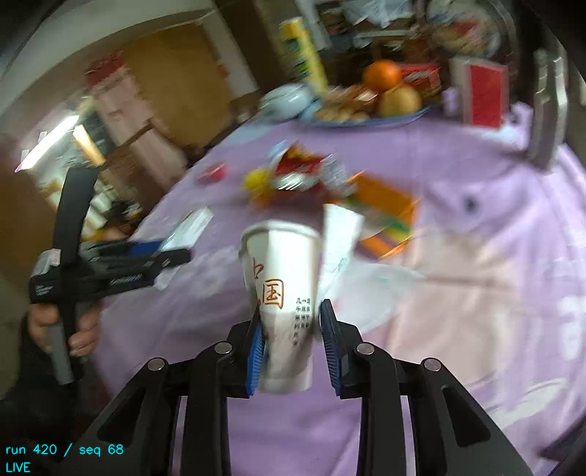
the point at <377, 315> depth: 171mm.
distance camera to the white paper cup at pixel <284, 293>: 114mm.
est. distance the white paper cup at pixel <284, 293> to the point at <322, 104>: 581mm.
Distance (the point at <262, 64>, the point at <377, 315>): 2536mm.
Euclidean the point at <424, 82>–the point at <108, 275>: 605mm.
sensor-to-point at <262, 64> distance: 1728mm.
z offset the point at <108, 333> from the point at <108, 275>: 135mm.
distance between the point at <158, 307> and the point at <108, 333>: 137mm.
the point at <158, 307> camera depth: 262mm.
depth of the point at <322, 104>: 514mm.
